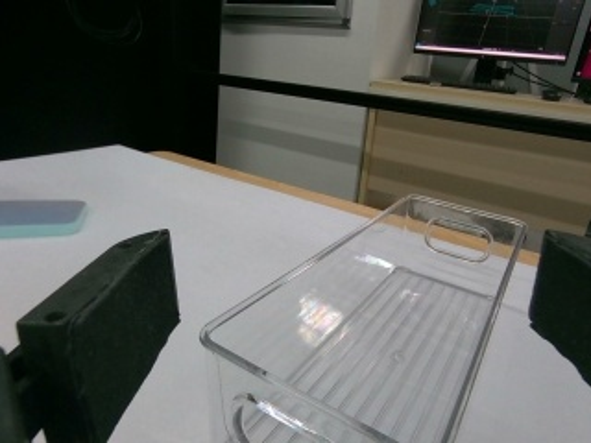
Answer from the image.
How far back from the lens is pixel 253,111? Looks like 182.9 cm.
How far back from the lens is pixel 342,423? Looks like 12.1 cm.
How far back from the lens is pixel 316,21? Looks like 152.2 cm.
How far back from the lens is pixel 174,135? Looks like 163.5 cm.
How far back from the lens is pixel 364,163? Looks like 161.1 cm.
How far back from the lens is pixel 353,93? Looks like 121.5 cm.
